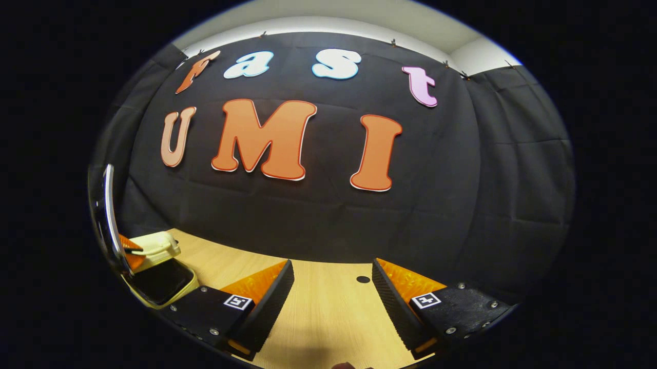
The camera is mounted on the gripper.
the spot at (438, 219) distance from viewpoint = 563 mm
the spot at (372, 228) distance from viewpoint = 560 mm
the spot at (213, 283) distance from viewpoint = 322 mm
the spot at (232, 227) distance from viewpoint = 524 mm
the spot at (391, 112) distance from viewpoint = 496 mm
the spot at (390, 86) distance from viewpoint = 476 mm
